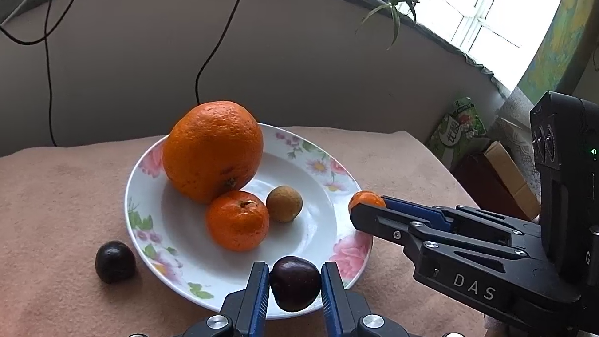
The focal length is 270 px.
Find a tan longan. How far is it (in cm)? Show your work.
Location: (284, 204)
Opposite edges: (278, 186), (290, 222)
Span in pixels = √((290 - 278)² + (222 - 186)²) = 38 px
Actual span ≈ 2.8 cm
Depth = focal length × actual span / span in pixels = 270 × 2.8 / 38 = 19.9 cm
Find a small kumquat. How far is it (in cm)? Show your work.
Location: (364, 199)
Opposite edges: (349, 201), (382, 198)
Span in pixels = √((382 - 349)² + (201 - 198)²) = 33 px
Actual span ≈ 2.3 cm
Depth = focal length × actual span / span in pixels = 270 × 2.3 / 33 = 18.8 cm
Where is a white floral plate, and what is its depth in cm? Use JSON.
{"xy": [336, 210], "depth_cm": 21.8}
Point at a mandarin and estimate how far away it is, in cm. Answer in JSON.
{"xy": [238, 220], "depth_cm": 16.2}
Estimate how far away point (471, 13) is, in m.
1.306
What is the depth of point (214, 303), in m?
0.127
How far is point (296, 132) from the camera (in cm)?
32.0
